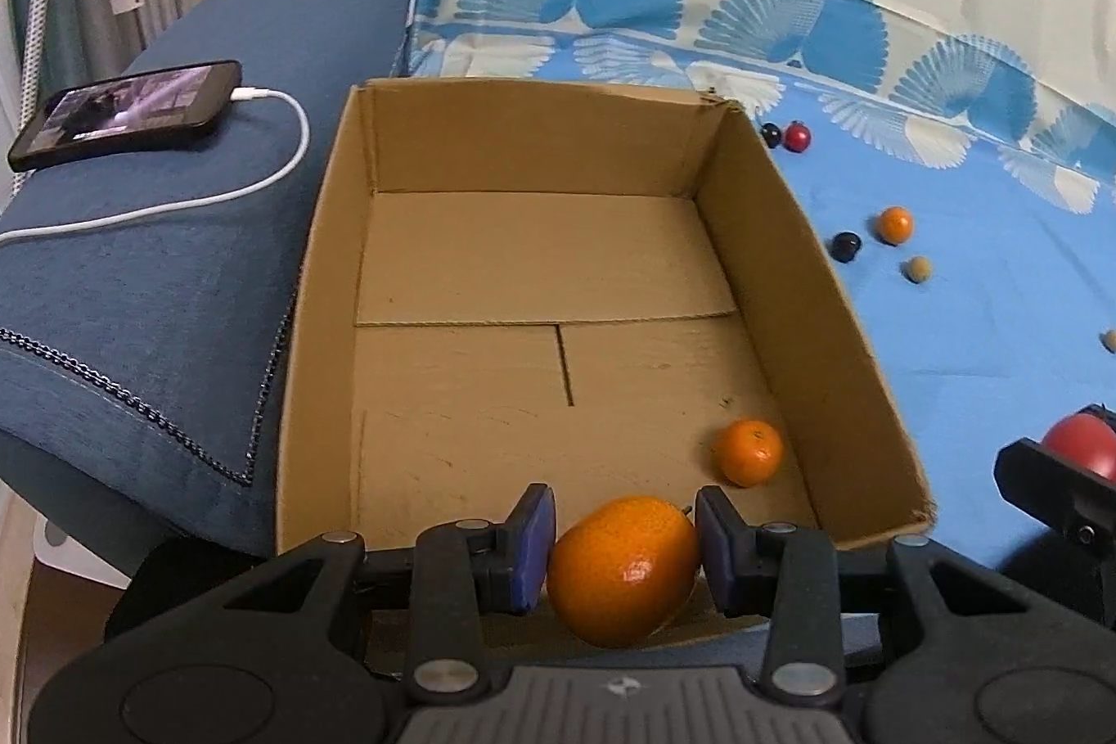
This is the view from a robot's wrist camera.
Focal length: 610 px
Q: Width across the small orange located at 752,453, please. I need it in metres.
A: Approximately 0.043 m.
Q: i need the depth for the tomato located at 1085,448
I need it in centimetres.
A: Approximately 13.4 cm.
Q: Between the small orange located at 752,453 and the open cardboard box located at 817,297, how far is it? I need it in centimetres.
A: Approximately 9.9 cm.
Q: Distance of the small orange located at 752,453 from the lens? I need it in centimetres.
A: Approximately 33.7 cm.
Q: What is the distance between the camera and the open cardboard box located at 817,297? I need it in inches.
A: Approximately 13.7 in.
